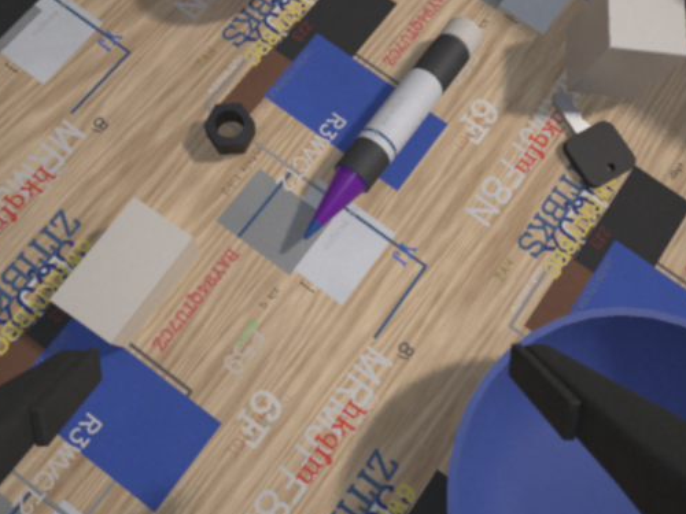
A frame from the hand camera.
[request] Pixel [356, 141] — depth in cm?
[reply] approx. 22.8 cm
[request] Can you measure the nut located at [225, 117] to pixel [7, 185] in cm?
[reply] approx. 9.8 cm
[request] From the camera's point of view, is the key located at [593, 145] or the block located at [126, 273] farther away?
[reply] the key
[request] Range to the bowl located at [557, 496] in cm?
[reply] approx. 21.2 cm
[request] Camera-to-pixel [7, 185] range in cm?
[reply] approx. 22.1 cm
